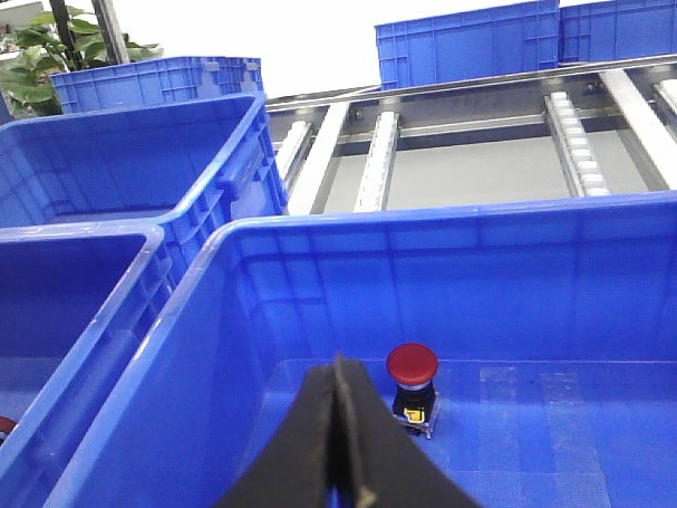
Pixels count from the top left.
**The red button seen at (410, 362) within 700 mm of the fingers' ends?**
yep

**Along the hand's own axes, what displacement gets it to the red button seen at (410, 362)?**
right 61 mm, down 144 mm, forward 252 mm

